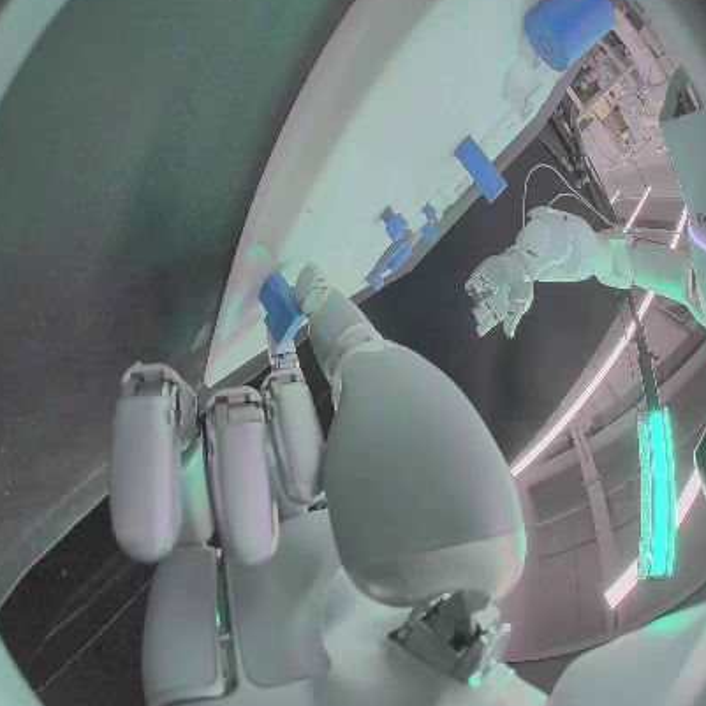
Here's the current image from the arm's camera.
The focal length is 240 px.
**Tell me: pixel <238, 330> or pixel <402, 171>, which is nearer the camera?**
Pixel <402, 171>

**Check which of pixel <270, 191> and pixel <286, 310> is farther from the camera.**
Pixel <286, 310>

**What's the camera depth reading for pixel <398, 178>? (Unit: mm) No need to be exact. Don't use digits.**
One hundred thirteen millimetres

**What's the depth of pixel <213, 312> in this frame? (Unit: mm) No need to be exact. Don't use digits.**
One hundred ten millimetres

**Give me the range from the camera to pixel <319, 229>. (Unit: mm) No need to be exact. Don't use digits.**
Ninety-seven millimetres

**Q: distance between pixel <402, 171> and pixel <270, 191>? (Unit: mm) No need to be exact. Don't use digits.**
Seventy-one millimetres

